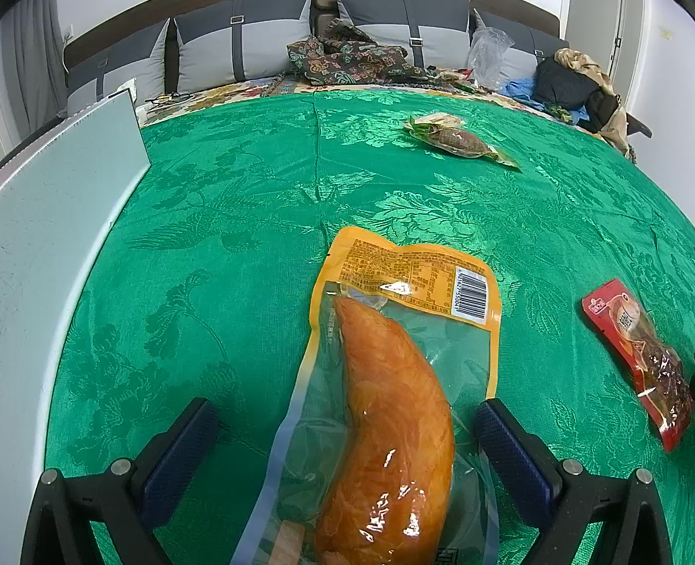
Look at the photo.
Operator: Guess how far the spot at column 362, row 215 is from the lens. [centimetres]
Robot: I'd estimate 18.8 centimetres.
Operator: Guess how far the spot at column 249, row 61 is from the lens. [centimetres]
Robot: It's roughly 85.4 centimetres from the lens.
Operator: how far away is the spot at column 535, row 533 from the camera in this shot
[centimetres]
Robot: Approximately 6.8 centimetres.
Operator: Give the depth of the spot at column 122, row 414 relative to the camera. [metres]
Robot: 0.100 metres or so.
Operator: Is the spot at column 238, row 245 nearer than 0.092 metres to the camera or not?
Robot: no
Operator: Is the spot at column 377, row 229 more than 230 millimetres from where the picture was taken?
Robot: no
